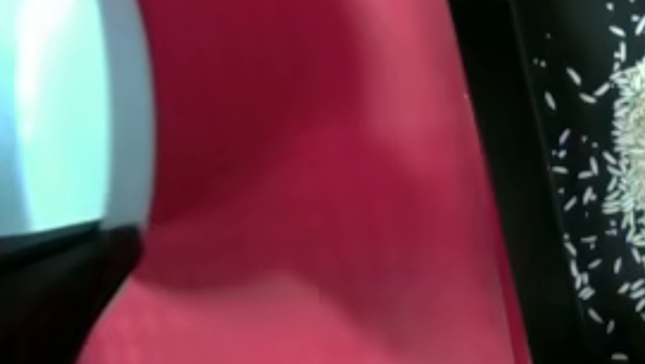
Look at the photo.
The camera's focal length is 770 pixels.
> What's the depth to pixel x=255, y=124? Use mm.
about 361 mm
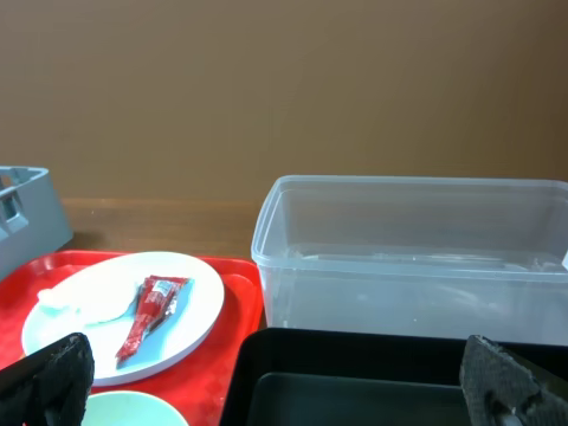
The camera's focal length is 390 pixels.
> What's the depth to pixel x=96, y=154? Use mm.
about 643 mm
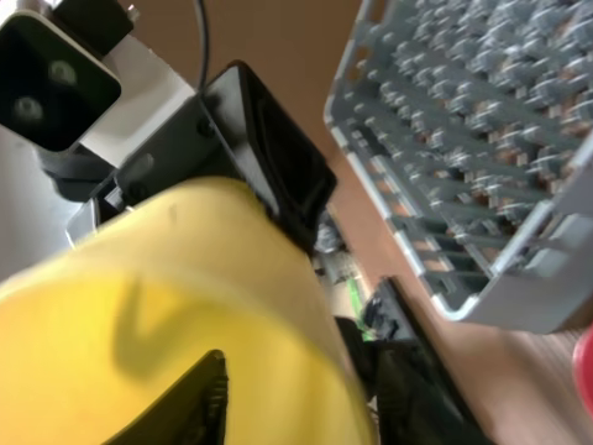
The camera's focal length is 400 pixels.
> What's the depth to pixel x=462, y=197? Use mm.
about 472 mm
